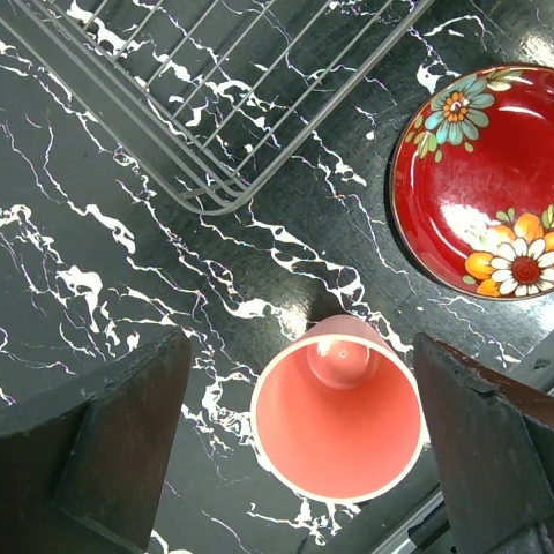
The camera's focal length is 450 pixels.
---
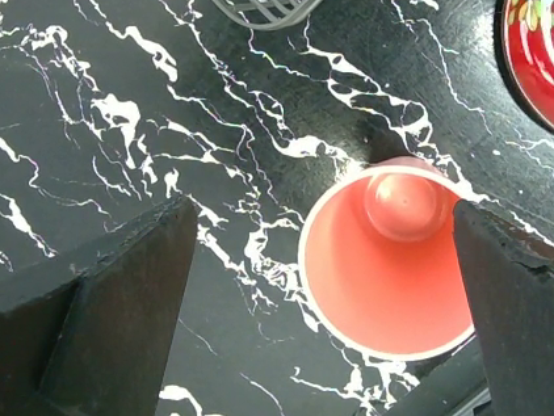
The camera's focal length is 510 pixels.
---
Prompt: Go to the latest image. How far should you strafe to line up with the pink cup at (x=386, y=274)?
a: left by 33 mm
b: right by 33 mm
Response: b: right by 33 mm

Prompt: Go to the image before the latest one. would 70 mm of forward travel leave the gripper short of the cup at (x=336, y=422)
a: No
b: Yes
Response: a: No

